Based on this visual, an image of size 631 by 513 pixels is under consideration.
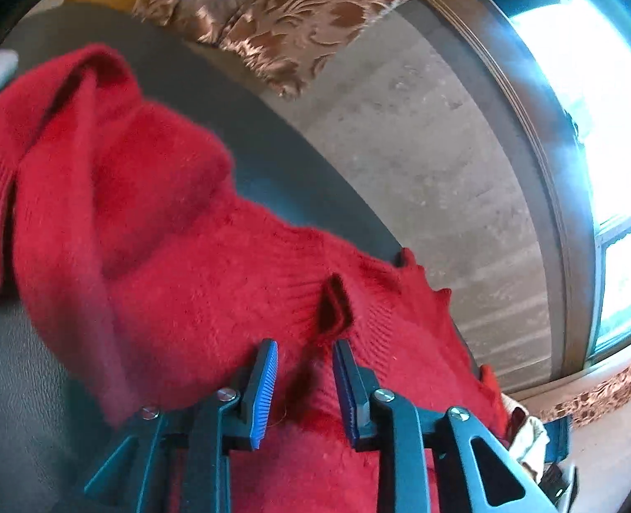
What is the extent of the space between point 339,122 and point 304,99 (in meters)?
0.074

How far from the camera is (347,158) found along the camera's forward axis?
17.16 inches

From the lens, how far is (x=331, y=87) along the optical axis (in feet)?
1.157

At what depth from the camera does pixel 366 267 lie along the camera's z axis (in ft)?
0.654

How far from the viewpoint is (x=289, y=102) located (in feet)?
1.261

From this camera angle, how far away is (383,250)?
11.31 inches

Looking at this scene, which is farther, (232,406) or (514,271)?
(514,271)

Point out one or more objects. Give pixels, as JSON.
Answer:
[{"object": "table", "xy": [294, 183]}]

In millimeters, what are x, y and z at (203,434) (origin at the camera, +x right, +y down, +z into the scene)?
(-30, 48, 52)

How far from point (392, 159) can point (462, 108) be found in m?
0.162

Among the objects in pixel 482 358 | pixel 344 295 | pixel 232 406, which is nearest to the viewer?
pixel 232 406

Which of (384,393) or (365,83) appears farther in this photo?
(365,83)

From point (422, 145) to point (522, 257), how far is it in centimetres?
36.9

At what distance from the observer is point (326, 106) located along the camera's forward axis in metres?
0.379

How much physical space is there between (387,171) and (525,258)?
40.4cm

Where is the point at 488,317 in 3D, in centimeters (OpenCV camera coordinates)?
(48.9, 16.2, 58.8)

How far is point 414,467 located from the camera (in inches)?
1.66

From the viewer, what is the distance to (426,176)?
42.5 centimetres
